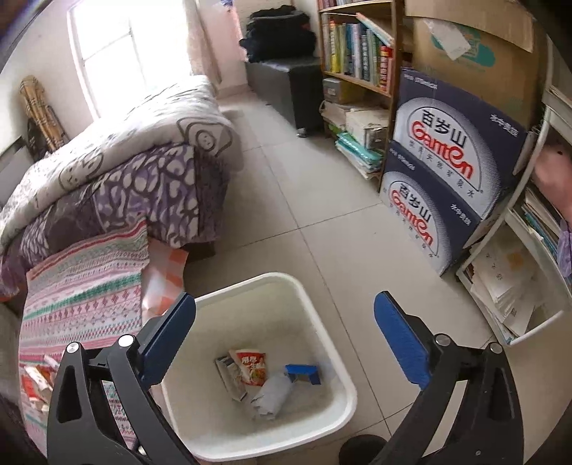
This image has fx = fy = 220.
Which is closer to the camera if you compare pixel (243, 237) and pixel (287, 55)?
Pixel (243, 237) is nearer.
Which is closer to the camera if you compare pixel (172, 62) and pixel (345, 356)?
Pixel (345, 356) is nearer.
Which is closer to the camera if you compare pixel (176, 88) and pixel (395, 321)?
Pixel (395, 321) is nearer.
How far back from the lens is pixel (324, 275)? Roughly is fine.
Close to 58 centimeters.
What is the direct line distance between pixel (395, 321) and pixel (324, 275)? Roughly is fine.
About 51 centimeters apart.
I'm wondering how far pixel (345, 356) is from pixel (243, 237). Roughly is fine.
About 46 centimeters.
